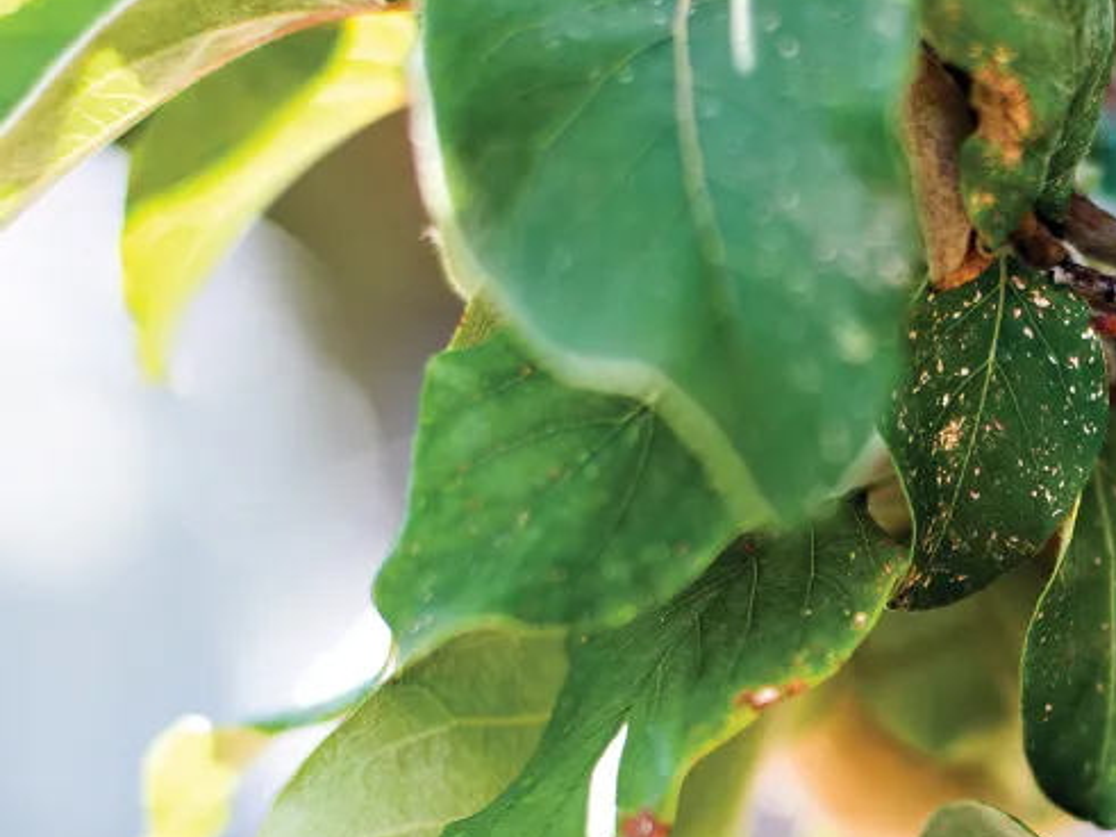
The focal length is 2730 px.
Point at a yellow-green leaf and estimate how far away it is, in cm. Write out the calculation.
Location: (244, 158)
Edge pixels: (126, 287), (382, 12)
Size in the image = √((382 - 126)² + (287 - 12)²) = 376 px
Real size ≈ 5.0 cm
Depth = focal length × real size / size in the image = 2730 × 5.0 / 376 = 36.3 cm
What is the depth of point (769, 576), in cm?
29.4
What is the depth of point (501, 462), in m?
0.27
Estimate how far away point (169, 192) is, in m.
0.36
